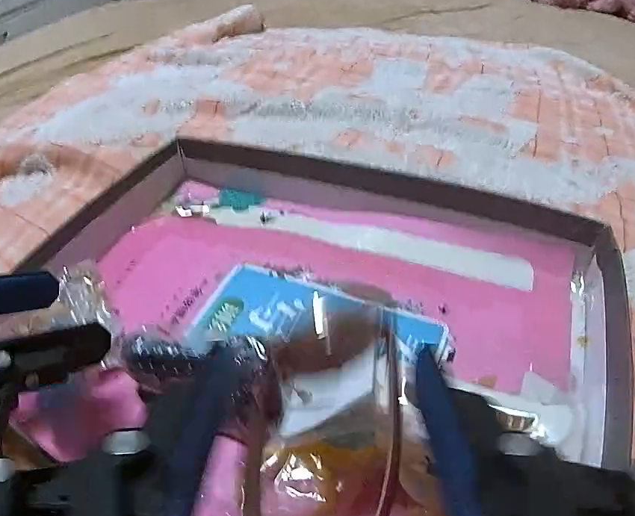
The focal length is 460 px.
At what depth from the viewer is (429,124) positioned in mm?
405

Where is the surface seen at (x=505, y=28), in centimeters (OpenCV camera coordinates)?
(36.1, -43.9, 74.7)

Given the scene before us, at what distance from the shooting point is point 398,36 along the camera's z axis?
25.30 inches

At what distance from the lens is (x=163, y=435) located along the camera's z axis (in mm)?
78

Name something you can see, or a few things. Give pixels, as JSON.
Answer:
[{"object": "thin band", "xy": [386, 498]}, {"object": "clear packet", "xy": [326, 423]}]

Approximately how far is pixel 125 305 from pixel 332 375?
0.457ft

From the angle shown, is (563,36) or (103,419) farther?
(563,36)

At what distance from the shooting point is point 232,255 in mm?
272

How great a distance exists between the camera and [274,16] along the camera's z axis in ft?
2.754

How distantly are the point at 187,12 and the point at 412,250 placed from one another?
997mm

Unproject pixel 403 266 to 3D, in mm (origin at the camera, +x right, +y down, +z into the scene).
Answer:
(49, 5, 259)

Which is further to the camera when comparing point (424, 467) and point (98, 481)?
point (424, 467)

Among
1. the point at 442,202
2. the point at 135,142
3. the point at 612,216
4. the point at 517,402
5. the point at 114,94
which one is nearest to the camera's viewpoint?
the point at 517,402

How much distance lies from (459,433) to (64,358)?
13.0 centimetres

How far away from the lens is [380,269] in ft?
0.848

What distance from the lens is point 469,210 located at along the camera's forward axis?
26.3 cm

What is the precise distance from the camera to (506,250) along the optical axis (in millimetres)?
259

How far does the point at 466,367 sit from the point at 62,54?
97.6 centimetres
